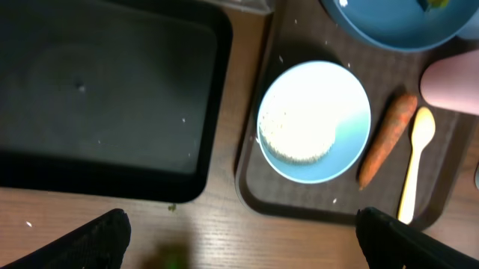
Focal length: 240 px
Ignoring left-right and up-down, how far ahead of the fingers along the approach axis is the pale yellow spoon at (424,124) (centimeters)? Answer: 21.3 centimeters
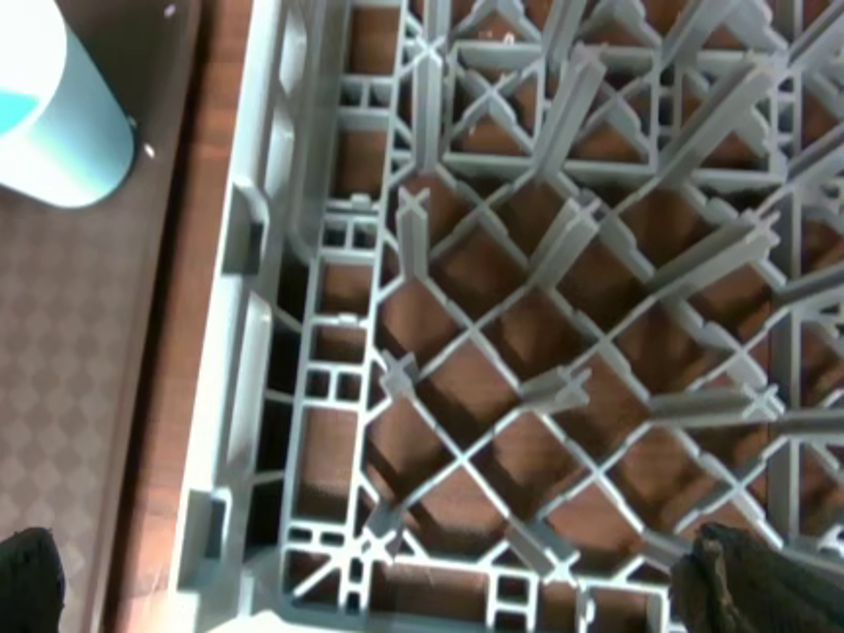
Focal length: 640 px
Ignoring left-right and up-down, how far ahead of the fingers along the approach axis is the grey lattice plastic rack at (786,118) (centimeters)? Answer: 22.3 centimeters
